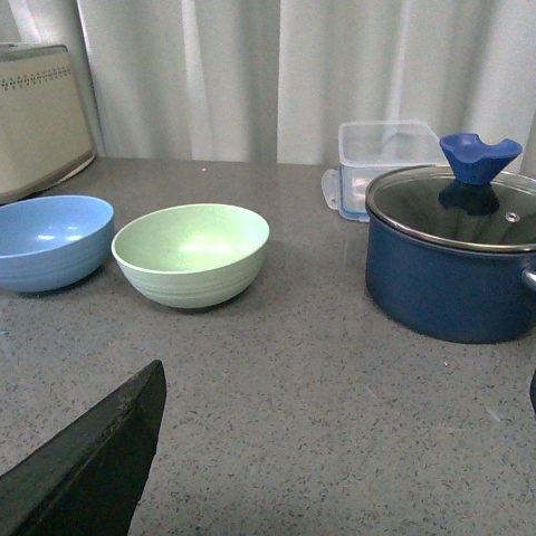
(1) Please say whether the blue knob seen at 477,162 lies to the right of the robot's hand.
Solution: yes
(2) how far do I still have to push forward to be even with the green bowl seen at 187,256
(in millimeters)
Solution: 313 mm
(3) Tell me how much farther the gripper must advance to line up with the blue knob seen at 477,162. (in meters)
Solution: 0.250 m
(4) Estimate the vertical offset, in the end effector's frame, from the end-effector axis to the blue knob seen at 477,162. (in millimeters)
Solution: down by 23 mm
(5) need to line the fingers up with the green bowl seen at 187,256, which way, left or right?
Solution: left
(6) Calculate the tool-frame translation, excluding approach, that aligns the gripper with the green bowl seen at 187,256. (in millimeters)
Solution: left by 124 mm / down by 136 mm
